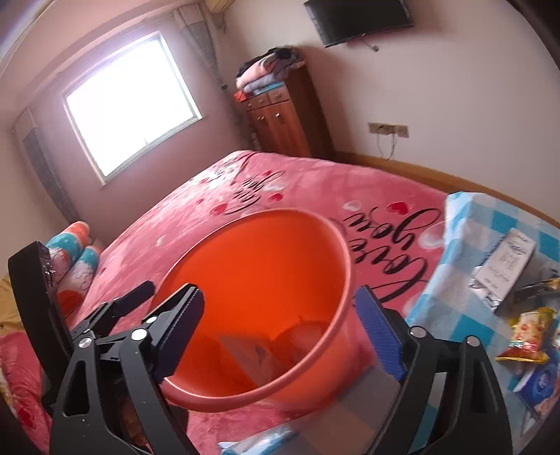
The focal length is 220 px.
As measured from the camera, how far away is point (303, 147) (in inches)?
72.19

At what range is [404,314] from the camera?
300mm

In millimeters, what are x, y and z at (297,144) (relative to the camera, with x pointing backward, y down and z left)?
(-1887, -807, -141)

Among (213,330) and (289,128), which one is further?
(289,128)

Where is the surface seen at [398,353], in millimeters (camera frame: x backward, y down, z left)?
(-66, 48, -46)

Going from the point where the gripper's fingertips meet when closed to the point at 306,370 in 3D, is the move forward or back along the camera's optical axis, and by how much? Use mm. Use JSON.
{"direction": "back", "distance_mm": 25}

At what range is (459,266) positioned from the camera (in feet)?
0.718

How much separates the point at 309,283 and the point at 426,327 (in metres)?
0.158

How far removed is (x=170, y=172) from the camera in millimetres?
2176

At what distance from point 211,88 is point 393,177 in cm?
239.6

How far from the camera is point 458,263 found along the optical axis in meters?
0.223

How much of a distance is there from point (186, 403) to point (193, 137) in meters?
2.593

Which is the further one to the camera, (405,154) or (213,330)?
(405,154)

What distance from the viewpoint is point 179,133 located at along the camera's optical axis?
208.3 centimetres

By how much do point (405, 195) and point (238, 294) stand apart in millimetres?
492

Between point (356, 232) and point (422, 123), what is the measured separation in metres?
1.161

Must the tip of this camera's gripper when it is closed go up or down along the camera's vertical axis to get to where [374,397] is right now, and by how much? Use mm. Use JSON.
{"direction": "down", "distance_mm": 136}

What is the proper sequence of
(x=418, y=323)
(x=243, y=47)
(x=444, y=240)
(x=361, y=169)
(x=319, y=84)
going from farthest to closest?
1. (x=243, y=47)
2. (x=319, y=84)
3. (x=361, y=169)
4. (x=444, y=240)
5. (x=418, y=323)

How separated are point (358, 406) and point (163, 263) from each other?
77.3 centimetres

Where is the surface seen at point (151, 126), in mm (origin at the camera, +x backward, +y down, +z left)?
(-1962, -1236, 1534)

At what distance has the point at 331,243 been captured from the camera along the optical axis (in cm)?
19.7

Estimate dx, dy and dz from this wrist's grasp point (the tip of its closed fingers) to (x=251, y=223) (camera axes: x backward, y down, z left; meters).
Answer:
(-0.135, -0.047, 0.038)

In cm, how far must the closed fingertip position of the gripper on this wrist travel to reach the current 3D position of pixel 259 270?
15.8

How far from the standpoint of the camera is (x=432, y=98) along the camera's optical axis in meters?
0.869

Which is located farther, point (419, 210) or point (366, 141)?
point (366, 141)

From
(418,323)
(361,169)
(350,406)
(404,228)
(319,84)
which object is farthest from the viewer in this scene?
(319,84)

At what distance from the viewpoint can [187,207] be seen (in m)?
1.061
